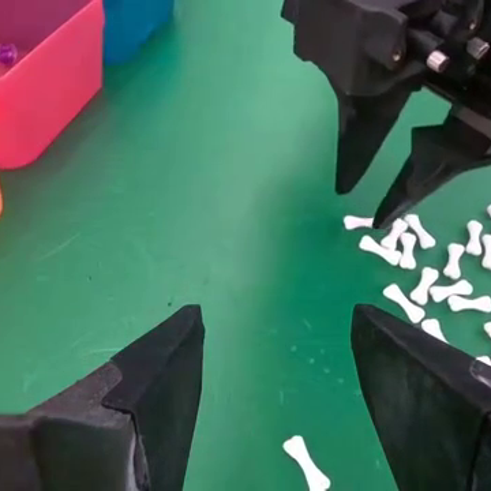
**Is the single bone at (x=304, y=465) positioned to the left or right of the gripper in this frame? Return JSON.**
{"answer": "right"}

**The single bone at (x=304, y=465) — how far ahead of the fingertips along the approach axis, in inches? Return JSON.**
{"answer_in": 2.1}

